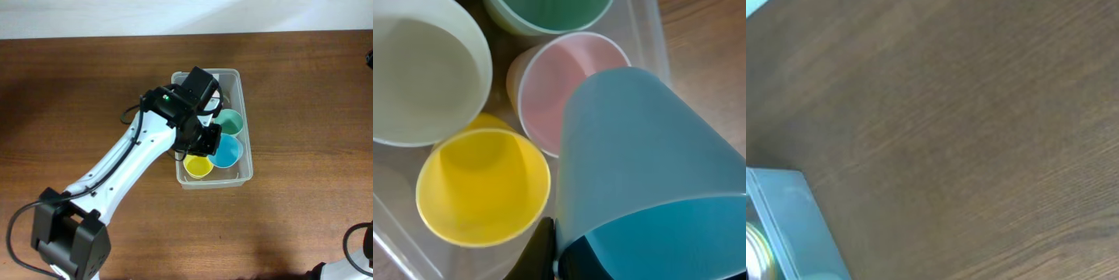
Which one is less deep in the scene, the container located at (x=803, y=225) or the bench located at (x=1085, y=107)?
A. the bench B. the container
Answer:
A
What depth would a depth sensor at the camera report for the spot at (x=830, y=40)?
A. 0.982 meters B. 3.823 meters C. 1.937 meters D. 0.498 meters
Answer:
D
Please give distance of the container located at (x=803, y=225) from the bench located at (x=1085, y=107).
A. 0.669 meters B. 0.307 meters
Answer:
B
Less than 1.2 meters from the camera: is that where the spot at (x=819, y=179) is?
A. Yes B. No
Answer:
A
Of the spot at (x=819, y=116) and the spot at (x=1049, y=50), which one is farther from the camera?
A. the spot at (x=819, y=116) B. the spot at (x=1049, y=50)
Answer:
A
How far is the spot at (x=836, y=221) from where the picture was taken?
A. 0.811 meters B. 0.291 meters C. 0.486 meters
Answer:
C
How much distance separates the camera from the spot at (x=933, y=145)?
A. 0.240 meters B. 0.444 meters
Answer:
B
